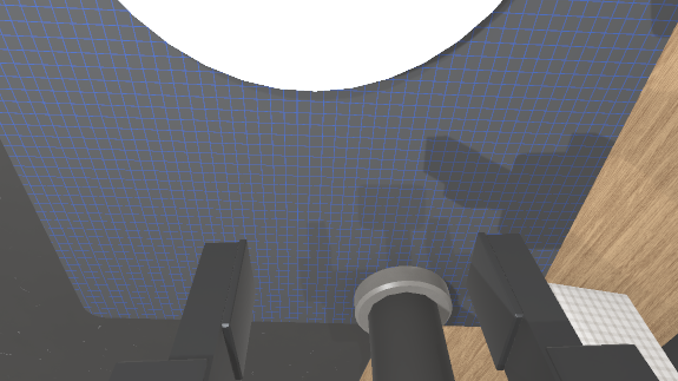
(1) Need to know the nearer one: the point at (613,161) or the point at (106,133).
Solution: The closer one is the point at (106,133).
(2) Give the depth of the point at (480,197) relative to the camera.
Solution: I'd say 0.347 m.
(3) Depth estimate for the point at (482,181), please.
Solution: Estimated at 0.337 m.
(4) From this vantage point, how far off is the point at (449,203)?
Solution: Roughly 0.350 m.
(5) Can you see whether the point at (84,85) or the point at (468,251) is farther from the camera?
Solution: The farther one is the point at (468,251).
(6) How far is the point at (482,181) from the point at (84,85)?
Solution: About 0.287 m.
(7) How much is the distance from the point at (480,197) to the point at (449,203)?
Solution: I get 0.024 m.
